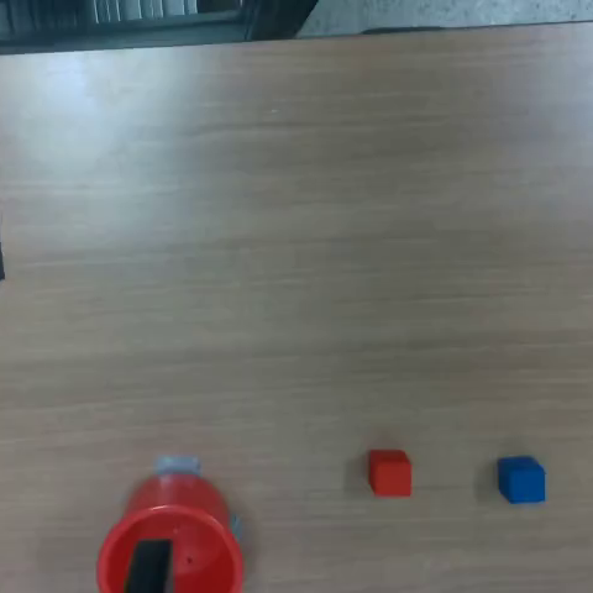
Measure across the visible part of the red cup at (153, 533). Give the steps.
Real span ~ 8.0 cm
Edges: (109, 533), (232, 533)
Apparent span = 232 - 109 = 123 px
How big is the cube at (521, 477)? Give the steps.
Real span ~ 3.4 cm
Edges: (521, 456), (521, 503)
Apparent span = 503 - 456 = 47 px
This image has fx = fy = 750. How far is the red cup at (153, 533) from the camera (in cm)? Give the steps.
Distance = focal length * real span / apparent span = 750 * 8.0 / 123 = 48.8 cm
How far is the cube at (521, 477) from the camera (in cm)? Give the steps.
Distance = focal length * real span / apparent span = 750 * 3.4 / 47 = 54.3 cm
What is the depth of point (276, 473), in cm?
56.3
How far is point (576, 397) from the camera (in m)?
0.559
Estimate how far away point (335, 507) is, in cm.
56.9
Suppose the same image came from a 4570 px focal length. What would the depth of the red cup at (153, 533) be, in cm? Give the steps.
Distance = focal length * real span / apparent span = 4570 * 8.0 / 123 = 297.2 cm
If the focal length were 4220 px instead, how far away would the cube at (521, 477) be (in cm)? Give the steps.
Distance = focal length * real span / apparent span = 4220 * 3.4 / 47 = 305.3 cm
